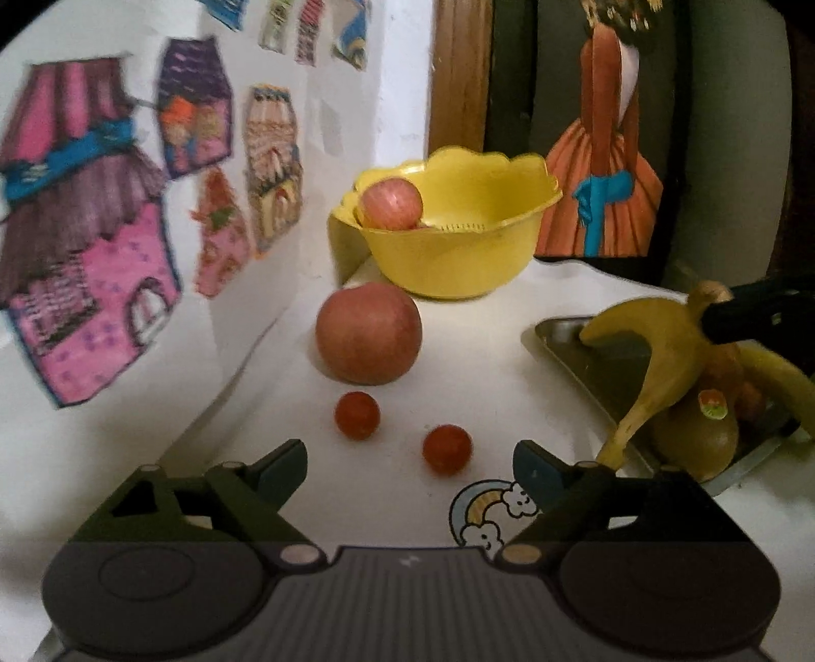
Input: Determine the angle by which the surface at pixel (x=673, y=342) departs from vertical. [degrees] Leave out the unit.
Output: 38
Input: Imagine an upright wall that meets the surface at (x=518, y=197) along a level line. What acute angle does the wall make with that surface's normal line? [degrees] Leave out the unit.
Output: 84
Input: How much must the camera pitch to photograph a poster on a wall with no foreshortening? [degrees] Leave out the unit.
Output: 29
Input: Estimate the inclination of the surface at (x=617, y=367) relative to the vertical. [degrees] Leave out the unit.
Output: 88
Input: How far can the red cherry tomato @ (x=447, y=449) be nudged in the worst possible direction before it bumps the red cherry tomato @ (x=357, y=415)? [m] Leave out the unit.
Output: 0.030
